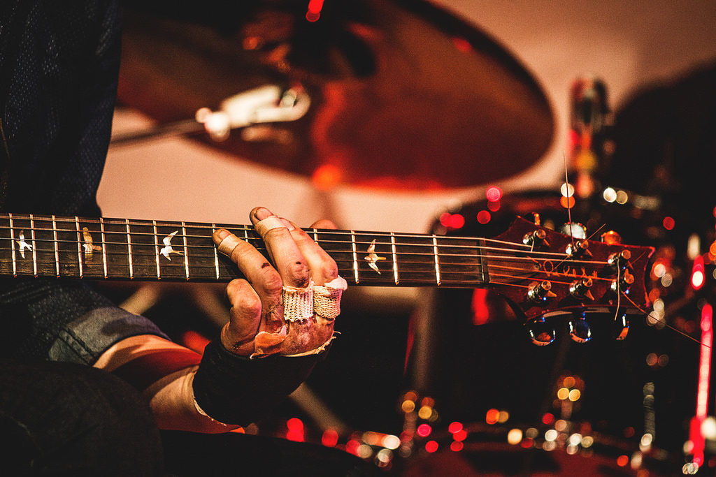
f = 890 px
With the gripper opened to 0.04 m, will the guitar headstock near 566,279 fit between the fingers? no
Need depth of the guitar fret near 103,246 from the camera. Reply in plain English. The camera is 0.684 m from the guitar fret near 103,246.
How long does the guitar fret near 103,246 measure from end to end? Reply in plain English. It's about 0.047 m long.
